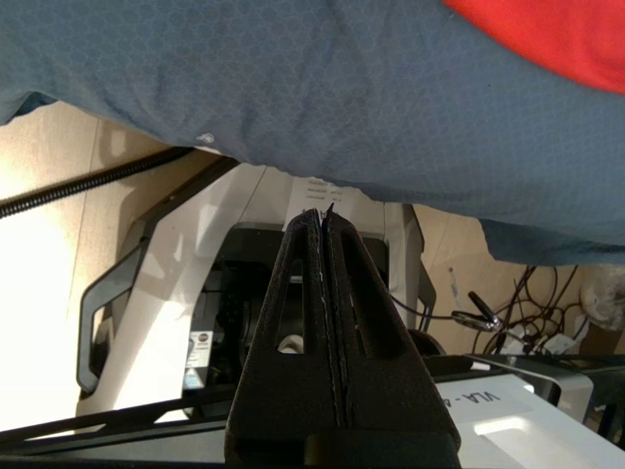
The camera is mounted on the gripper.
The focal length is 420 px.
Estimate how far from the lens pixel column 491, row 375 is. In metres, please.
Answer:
0.405 m.
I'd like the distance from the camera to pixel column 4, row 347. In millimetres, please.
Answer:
680 mm.
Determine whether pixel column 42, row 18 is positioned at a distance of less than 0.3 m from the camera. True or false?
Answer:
True.
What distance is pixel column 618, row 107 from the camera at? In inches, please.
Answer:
11.7 in.
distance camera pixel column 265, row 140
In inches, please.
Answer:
11.4 in.
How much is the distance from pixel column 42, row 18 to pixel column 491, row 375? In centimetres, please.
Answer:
42.8 cm.
